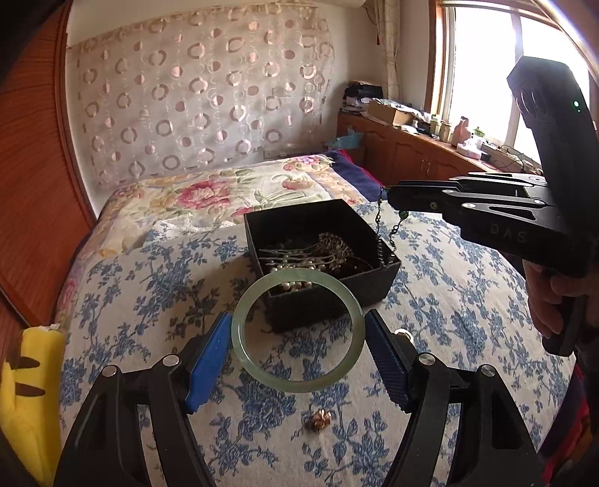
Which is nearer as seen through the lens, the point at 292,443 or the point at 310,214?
the point at 292,443

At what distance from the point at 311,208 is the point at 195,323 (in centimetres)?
19.0

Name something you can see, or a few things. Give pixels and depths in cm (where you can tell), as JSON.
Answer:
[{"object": "pale green jade bangle", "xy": [240, 337]}, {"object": "blue floral bedspread", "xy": [449, 318], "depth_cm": 21.8}, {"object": "black jewelry box", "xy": [330, 296]}, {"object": "yellow plush toy", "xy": [30, 393]}, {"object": "small copper-coloured ornament", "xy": [322, 417], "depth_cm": 14.6}]

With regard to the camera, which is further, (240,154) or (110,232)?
(240,154)

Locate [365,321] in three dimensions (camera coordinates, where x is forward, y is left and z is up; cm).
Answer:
(11.4, -3.5, -3.5)

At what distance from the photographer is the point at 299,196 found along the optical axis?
100.7 centimetres

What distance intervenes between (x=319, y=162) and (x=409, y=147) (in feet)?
2.219

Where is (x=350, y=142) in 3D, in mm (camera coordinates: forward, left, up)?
(1720, -424, 933)

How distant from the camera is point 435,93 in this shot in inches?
51.83

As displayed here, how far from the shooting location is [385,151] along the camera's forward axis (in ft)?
5.210

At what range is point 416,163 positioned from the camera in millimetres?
1350

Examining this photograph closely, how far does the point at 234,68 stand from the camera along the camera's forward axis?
1.365 meters

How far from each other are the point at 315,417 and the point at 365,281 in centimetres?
12.5

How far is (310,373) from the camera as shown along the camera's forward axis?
180 mm

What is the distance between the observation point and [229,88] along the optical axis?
147.1 centimetres

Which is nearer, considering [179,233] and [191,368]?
[191,368]

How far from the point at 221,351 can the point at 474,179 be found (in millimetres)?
201

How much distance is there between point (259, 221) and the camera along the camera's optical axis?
267 mm
